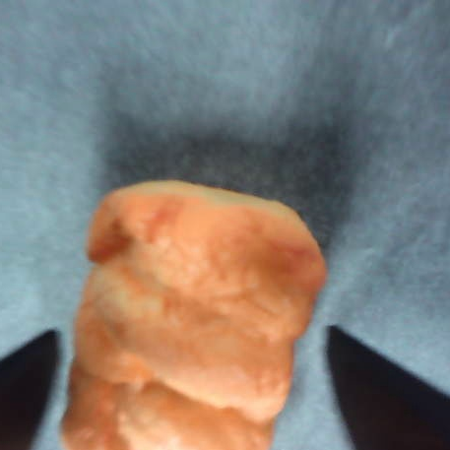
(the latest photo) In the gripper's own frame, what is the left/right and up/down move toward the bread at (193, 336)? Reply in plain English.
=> The in-plane displacement between the gripper axis and the bread at (193, 336) amounts to 1 mm left and 23 mm up.
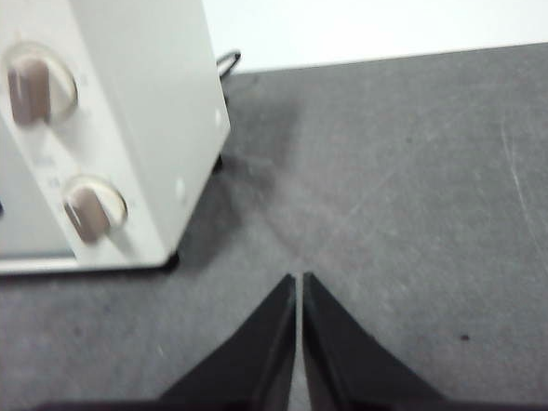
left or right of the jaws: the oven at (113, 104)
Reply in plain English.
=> Aligning the TCP with the oven at (113, 104) requires a shift to the left.
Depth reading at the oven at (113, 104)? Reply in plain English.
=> The range from the camera to the oven at (113, 104) is 226 mm.
